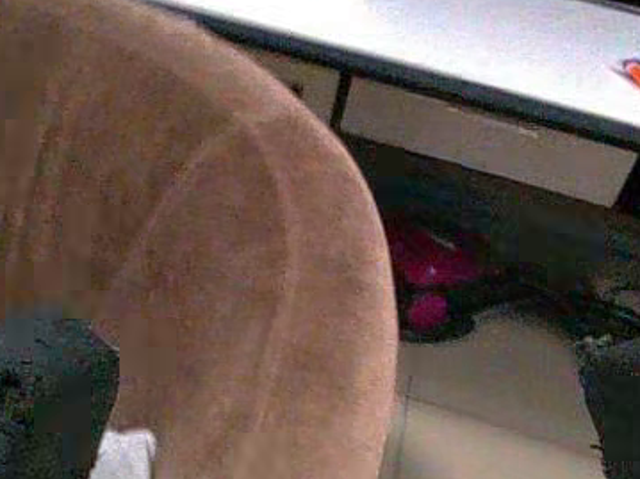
Tell me how far into the scene the surface at column 195, row 198 sits, measured from the camera. [cm]
52 cm
how far is it the surface at column 211, row 152 to the surface at column 143, row 139
[cm]
6 cm
how far away is the surface at column 373, row 419 from the camera in this shot
[cm]
41 cm
how much further back is the surface at column 533, row 89 compared to the surface at column 284, row 437
[cm]
30 cm
If you measured from the camera, would the surface at column 211, row 152 or the surface at column 214, row 437 be closer?
The surface at column 214, row 437
Estimate the camera's range to the surface at column 143, row 139. [cm]
56 cm
